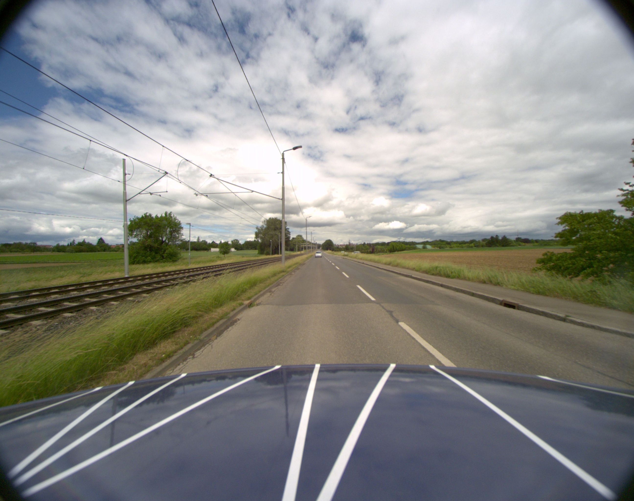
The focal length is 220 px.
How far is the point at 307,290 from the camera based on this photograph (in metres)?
9.55

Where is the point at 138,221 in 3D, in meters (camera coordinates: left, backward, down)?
(26.43, -32.77, -4.70)

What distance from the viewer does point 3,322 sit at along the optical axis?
19.3 feet

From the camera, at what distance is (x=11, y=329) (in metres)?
5.07

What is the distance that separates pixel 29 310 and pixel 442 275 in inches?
657

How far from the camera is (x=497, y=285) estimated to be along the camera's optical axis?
30.1ft

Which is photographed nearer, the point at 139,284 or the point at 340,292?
the point at 340,292

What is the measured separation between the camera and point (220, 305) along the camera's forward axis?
20.0ft

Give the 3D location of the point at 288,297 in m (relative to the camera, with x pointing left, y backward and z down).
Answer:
(1.09, -8.33, 1.68)

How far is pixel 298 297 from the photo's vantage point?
8269 mm

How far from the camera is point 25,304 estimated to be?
7.77m

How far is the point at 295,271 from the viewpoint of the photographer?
18907 mm

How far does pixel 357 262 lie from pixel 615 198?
72.5 feet

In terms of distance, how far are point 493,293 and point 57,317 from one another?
13.7 m

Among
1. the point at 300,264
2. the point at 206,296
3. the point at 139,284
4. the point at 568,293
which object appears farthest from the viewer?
the point at 300,264

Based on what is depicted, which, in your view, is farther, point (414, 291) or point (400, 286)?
point (400, 286)

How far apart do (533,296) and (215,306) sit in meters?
9.98

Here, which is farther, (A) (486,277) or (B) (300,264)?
(B) (300,264)

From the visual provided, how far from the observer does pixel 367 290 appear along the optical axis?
9.22 meters

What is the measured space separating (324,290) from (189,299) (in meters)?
5.86

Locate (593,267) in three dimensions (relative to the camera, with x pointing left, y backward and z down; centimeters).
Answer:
(-1048, -849, 55)

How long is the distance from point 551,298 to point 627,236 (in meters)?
4.48

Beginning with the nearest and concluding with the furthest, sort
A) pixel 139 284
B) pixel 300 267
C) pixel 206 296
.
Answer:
1. pixel 206 296
2. pixel 139 284
3. pixel 300 267
